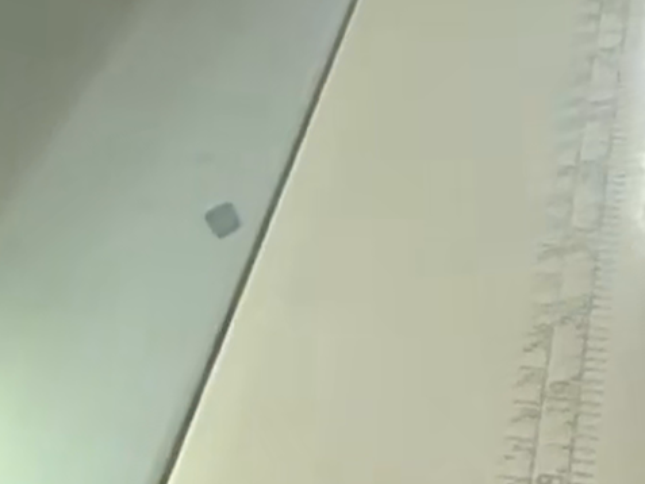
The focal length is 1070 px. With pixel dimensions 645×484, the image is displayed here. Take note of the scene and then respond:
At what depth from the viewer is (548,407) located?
28.0 centimetres

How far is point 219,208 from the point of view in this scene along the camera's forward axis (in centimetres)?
32.5

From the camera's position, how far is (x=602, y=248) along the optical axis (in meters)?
0.305

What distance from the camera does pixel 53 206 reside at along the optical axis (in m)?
0.339

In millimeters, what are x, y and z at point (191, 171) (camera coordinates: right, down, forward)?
(-37, -22, 331)

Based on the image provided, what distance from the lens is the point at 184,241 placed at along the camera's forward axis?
326mm

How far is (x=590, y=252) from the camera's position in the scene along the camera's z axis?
30.6cm

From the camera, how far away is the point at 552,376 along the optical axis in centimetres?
28.4

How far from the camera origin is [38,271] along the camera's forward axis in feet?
1.105

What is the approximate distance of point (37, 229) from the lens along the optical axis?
1.109ft
